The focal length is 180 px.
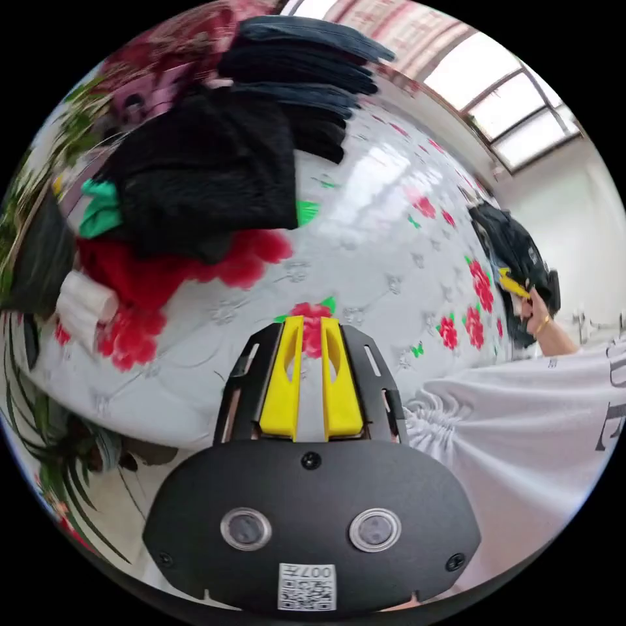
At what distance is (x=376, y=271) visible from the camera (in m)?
0.297

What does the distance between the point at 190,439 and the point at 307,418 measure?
154mm

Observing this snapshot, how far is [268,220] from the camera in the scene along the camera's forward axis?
179 mm

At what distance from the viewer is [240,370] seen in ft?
0.266

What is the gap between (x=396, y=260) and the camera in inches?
12.55

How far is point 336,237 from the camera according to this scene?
0.284 meters

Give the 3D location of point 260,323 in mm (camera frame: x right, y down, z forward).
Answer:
(-68, 4, 223)

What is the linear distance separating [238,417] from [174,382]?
7.17 inches

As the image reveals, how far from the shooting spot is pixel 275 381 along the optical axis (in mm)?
78

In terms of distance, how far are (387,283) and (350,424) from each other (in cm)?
28.2

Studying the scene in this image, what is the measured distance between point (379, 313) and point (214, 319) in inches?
9.39

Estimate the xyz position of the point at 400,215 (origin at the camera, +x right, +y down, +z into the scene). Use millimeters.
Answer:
(198, -241, 359)

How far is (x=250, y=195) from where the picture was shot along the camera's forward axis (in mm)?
162

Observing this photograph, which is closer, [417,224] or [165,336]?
[165,336]

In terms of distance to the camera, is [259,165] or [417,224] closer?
[259,165]

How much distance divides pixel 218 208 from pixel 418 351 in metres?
0.356

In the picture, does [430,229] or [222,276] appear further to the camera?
[430,229]

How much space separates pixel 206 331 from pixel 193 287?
60 millimetres

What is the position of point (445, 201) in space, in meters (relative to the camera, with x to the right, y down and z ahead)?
(0.487, -0.438, 0.494)

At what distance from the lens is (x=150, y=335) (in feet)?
0.572

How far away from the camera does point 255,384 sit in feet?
0.247

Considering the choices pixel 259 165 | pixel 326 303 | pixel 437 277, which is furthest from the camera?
pixel 437 277

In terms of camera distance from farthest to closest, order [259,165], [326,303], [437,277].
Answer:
1. [437,277]
2. [326,303]
3. [259,165]
